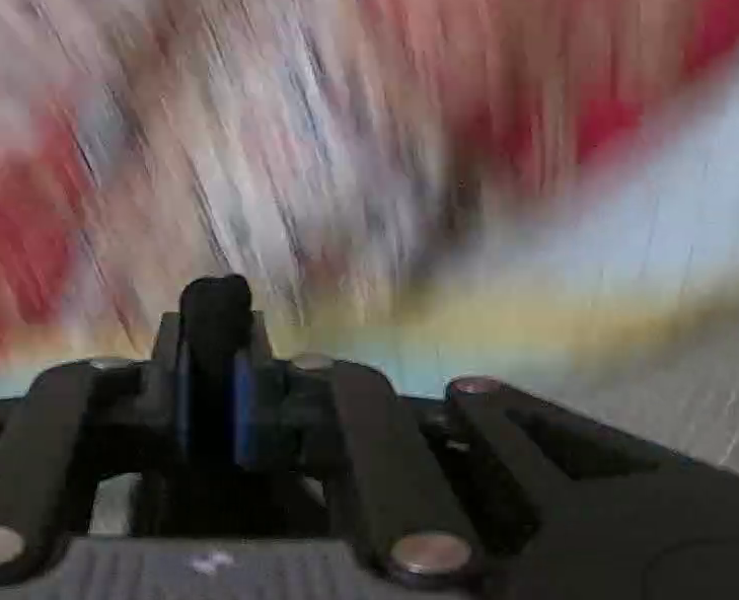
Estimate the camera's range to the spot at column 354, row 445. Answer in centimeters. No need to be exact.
8 centimeters
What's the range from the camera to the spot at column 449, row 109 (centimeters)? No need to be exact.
40 centimeters
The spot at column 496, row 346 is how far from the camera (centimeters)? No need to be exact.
42 centimeters
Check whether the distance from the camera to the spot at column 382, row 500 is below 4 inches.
yes
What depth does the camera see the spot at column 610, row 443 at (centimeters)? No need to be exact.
8 centimeters
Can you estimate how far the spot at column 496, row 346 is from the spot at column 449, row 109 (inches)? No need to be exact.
5 inches
